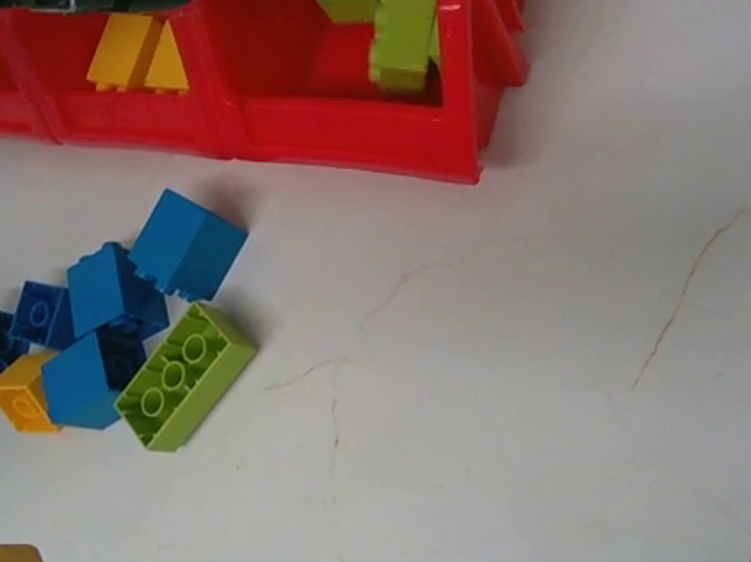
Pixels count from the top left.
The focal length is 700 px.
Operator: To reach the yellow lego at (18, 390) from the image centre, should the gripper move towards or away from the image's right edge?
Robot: away from
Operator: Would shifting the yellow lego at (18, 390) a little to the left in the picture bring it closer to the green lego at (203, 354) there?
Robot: no
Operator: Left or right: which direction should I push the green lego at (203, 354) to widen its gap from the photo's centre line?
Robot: left
